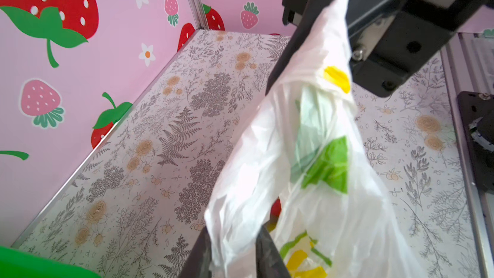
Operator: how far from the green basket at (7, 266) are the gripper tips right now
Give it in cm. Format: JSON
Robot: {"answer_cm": 41}
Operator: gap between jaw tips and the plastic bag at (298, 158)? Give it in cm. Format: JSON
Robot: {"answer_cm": 5}
